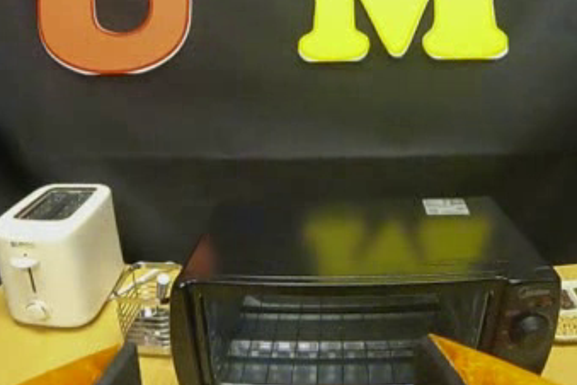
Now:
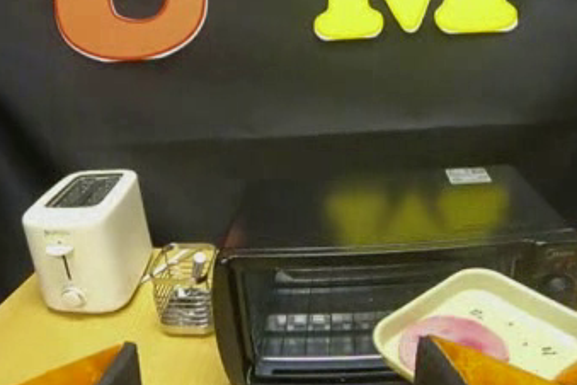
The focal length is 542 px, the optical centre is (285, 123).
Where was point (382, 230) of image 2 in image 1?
[359, 258]
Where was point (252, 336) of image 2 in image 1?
[212, 361]
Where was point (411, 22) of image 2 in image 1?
[397, 47]
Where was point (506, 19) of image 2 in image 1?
[496, 46]
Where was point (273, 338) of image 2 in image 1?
[235, 363]
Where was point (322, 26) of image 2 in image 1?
[306, 47]
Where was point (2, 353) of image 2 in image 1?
out of view
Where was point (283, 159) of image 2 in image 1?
[260, 180]
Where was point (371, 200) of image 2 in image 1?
[350, 226]
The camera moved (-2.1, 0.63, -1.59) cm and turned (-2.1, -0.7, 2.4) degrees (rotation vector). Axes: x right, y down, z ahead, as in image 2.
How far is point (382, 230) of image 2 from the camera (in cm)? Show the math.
In image 1: (359, 258)
Lens distortion: too large to triangulate
Depth: about 44.9 cm
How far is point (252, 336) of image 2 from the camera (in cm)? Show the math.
In image 1: (212, 361)
Lens distortion: too large to triangulate
Depth: about 45.7 cm
